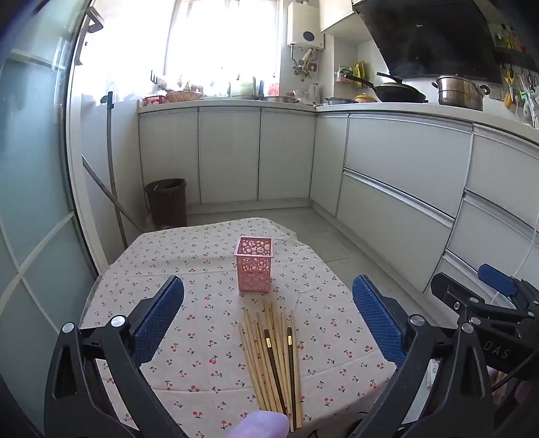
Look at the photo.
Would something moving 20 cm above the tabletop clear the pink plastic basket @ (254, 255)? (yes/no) yes
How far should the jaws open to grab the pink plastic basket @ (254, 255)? 6.9 cm
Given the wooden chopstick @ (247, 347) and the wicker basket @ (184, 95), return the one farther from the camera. the wicker basket
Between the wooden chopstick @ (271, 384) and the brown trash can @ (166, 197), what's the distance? 101.8 cm
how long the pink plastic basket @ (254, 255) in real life 12.2 cm
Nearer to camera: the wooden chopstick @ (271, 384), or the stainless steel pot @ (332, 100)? the wooden chopstick
